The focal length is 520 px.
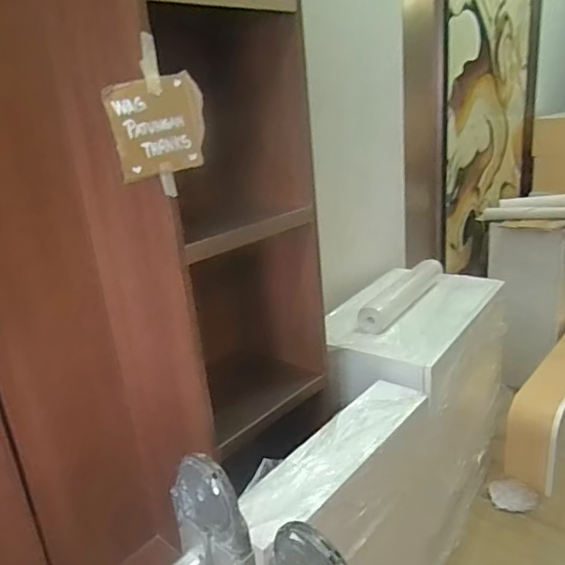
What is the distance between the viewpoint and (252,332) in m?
1.52

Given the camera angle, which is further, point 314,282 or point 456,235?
point 456,235

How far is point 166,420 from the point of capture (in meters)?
1.45

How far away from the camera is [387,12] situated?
1.98m

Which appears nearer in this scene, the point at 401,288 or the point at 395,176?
the point at 401,288

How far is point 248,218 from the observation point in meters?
1.35

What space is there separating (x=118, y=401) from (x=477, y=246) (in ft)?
6.84

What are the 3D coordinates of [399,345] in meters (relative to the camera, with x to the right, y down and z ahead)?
(0.348, 0.187, 1.552)

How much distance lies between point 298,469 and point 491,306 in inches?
46.40

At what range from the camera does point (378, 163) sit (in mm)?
2251

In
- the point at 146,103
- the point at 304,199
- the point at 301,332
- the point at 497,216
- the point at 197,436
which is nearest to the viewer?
the point at 146,103

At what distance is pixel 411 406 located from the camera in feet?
4.52

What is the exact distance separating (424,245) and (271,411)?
1.40m

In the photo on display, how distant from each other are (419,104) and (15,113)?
1753 mm

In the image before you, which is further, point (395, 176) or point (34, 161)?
point (395, 176)

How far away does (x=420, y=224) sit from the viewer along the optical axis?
2524 millimetres

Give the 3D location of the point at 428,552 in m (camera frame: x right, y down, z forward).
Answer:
(0.458, 0.848, 1.639)

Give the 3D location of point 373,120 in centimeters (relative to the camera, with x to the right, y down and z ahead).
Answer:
(38.0, -67.8, 218.6)

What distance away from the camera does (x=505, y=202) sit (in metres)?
2.69

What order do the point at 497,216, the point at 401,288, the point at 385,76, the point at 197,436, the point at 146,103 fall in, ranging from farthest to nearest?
the point at 497,216 > the point at 385,76 > the point at 401,288 > the point at 197,436 > the point at 146,103

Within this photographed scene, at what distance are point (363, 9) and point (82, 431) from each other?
5.737 ft

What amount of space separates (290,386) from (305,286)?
30.3cm

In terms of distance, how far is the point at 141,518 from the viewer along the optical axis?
1460 mm
